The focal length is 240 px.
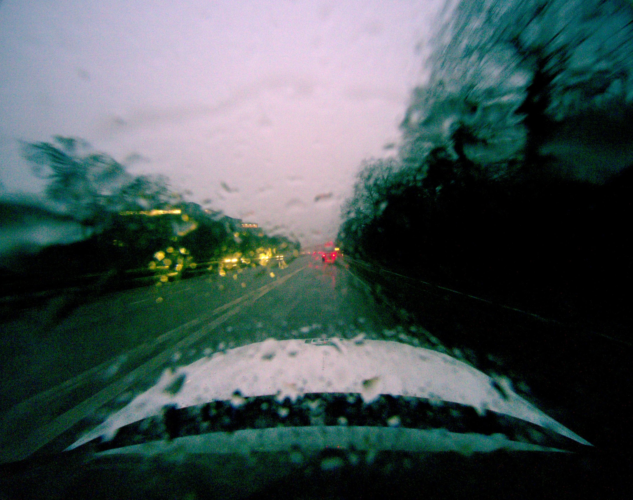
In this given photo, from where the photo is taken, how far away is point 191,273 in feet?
59.3

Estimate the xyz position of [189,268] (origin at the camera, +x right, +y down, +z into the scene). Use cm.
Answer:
(-1019, 152, 1839)

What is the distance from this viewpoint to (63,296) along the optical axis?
9.71 m

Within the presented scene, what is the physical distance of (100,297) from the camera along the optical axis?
958cm

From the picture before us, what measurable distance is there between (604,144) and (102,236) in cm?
4218

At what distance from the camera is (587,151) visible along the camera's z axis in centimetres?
329

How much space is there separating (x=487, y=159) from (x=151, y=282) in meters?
17.0

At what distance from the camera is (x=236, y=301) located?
7.42 metres

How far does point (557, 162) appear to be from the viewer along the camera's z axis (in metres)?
3.39

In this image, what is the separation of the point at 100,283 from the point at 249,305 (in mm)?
9921

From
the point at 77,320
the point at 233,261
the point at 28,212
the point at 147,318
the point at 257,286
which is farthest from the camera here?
the point at 233,261

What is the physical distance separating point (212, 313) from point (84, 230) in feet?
129

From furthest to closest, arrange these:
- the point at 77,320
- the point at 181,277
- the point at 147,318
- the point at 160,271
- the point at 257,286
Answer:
the point at 181,277 > the point at 160,271 > the point at 257,286 > the point at 77,320 > the point at 147,318

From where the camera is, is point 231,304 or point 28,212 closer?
point 231,304

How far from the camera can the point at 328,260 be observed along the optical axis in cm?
2737

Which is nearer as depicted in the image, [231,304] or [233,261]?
[231,304]

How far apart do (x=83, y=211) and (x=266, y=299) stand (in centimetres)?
3893

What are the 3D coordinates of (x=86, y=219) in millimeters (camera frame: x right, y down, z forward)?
(-31765, -3961, 32129)

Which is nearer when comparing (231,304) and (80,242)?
(231,304)

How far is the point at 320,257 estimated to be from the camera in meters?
27.4

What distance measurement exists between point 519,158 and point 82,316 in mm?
10176

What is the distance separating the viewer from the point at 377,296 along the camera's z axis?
7.81 m

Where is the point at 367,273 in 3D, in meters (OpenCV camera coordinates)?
(2.82, 1.50, 14.35)
